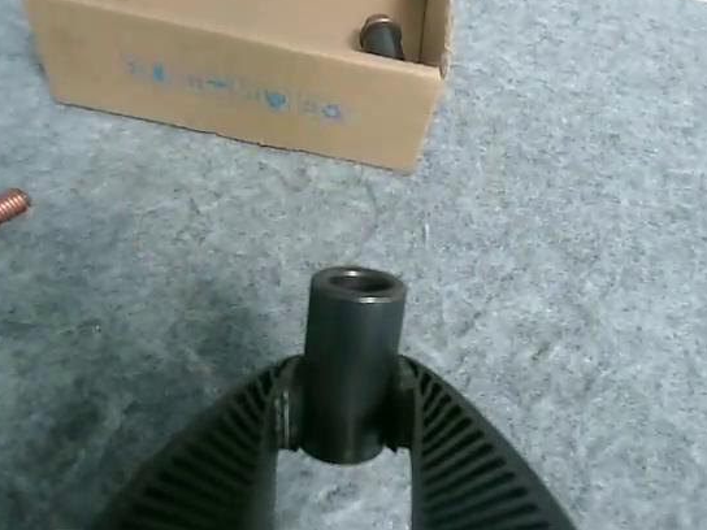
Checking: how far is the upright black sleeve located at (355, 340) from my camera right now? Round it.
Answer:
12 centimeters
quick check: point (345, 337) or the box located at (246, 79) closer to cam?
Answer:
point (345, 337)
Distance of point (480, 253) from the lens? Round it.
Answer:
23 centimeters
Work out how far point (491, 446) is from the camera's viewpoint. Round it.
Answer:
10 centimeters
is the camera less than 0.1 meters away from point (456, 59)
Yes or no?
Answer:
no
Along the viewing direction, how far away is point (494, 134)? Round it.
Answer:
27 centimeters
